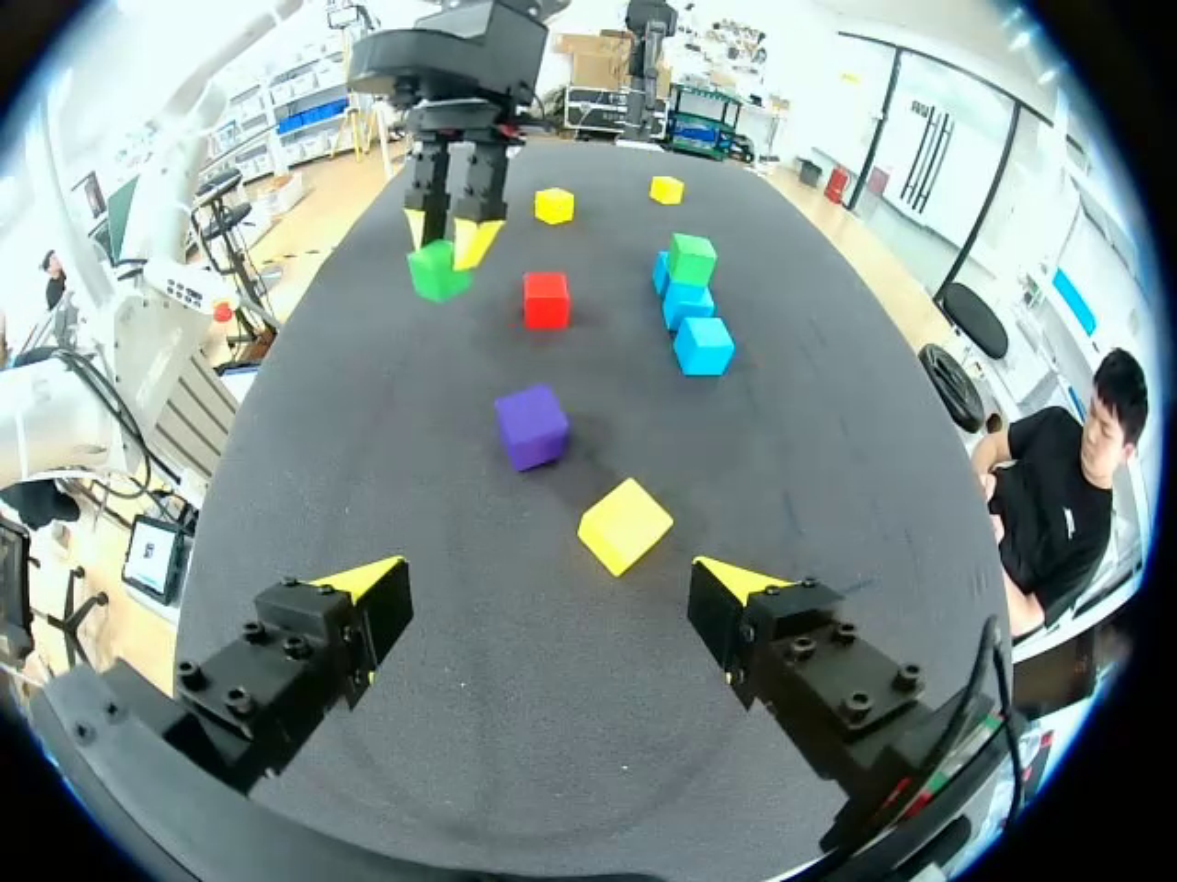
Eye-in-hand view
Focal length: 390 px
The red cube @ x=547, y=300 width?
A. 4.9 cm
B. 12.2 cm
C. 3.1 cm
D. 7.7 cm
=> C
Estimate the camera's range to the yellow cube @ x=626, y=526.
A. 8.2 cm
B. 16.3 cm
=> B
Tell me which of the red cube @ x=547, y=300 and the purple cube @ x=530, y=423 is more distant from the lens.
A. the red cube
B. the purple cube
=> A
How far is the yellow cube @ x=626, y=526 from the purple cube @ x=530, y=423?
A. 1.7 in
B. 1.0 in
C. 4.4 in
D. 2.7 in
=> D
